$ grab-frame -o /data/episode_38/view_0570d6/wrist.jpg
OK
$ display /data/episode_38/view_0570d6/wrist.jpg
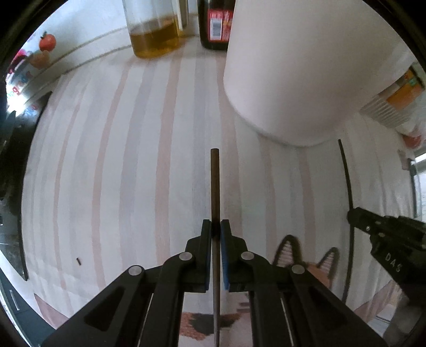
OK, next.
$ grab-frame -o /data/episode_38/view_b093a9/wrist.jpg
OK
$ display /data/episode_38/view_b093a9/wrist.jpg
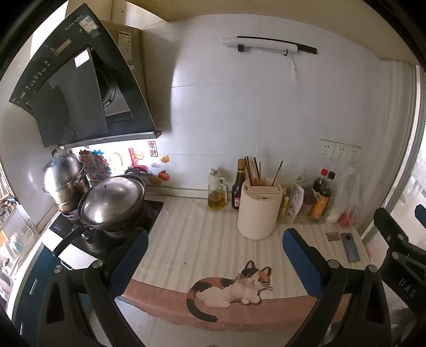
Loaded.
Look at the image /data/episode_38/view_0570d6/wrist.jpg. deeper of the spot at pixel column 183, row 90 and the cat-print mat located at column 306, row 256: the spot at pixel column 183, row 90
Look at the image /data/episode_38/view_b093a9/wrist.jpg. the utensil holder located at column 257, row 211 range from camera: 500 mm
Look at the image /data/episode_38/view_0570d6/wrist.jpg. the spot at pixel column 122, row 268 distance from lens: 127 mm
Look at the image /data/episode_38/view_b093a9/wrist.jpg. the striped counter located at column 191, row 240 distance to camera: 590 mm
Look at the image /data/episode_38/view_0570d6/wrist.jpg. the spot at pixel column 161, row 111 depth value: 159 mm
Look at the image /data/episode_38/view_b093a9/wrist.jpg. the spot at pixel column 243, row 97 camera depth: 506 mm
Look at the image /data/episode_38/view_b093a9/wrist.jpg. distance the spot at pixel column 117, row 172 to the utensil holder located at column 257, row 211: 747 mm
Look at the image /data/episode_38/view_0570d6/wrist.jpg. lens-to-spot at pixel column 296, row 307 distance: 44 mm
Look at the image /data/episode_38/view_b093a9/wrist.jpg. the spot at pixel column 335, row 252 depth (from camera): 479 mm
